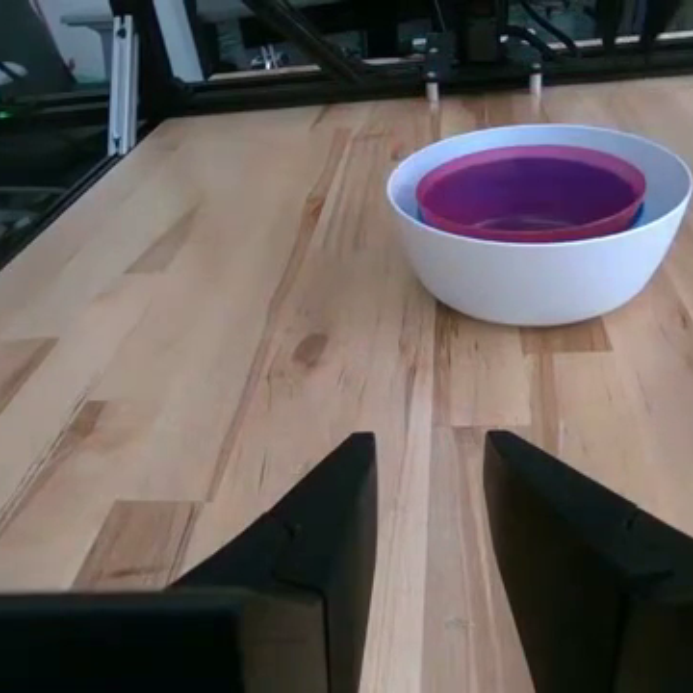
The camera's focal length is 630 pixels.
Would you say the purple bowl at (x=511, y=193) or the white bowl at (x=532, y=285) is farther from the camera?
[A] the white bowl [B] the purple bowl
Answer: B
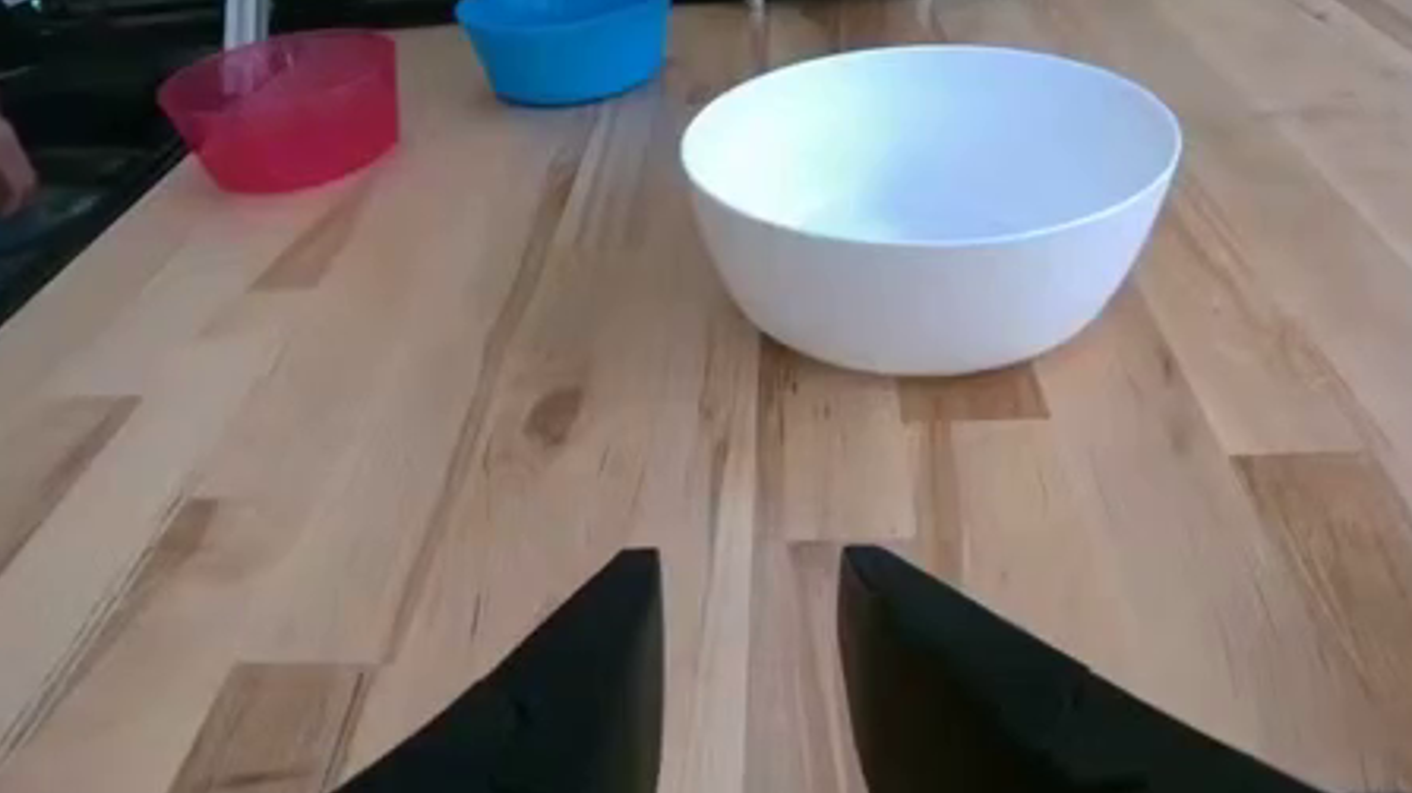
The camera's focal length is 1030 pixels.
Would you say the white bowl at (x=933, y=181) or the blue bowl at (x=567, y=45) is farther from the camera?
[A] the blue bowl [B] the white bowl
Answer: A
